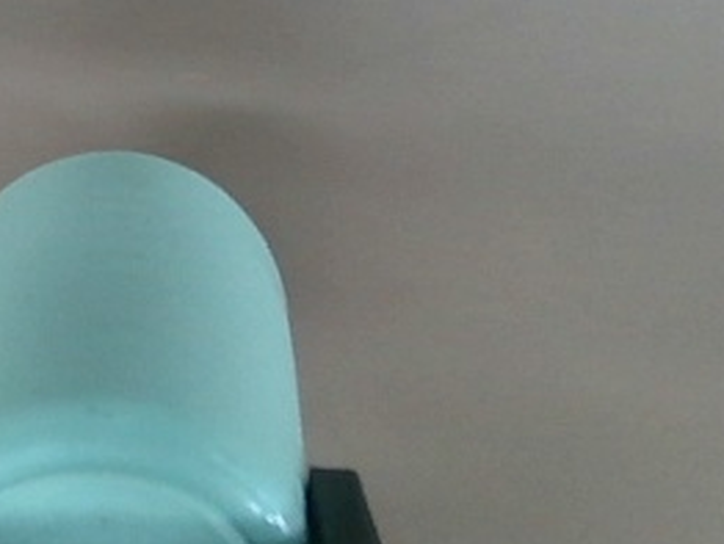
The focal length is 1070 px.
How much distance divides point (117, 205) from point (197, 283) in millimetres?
26

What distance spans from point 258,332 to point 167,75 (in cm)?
19.7

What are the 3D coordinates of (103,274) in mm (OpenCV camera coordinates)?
(-41, 1, 167)

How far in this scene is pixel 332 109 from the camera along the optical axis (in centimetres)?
36.4

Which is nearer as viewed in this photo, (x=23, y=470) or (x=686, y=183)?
(x=23, y=470)

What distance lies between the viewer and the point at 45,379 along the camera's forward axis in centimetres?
14.1

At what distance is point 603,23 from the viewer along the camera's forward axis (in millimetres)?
367

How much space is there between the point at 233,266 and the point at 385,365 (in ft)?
0.72

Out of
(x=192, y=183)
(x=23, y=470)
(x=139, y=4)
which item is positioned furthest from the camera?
(x=139, y=4)

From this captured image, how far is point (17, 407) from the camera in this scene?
0.14m

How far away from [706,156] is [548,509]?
14.4cm

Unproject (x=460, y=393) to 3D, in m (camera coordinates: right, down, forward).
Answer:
(0.034, 0.043, 0.410)

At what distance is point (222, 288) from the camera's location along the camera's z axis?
0.18 m

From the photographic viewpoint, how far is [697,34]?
373 millimetres

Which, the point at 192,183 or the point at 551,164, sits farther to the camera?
the point at 551,164

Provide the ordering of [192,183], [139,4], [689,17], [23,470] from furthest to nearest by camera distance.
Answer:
[689,17], [139,4], [192,183], [23,470]

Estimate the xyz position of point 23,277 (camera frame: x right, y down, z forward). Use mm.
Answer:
(-55, 1, 168)

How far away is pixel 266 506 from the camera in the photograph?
13.8 cm

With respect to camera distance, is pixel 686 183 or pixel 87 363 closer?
pixel 87 363

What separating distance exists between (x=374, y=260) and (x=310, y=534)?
0.802ft

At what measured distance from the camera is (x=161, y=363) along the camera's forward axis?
0.488 ft

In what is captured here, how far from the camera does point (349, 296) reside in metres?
0.39

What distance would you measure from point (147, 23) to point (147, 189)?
0.16 metres
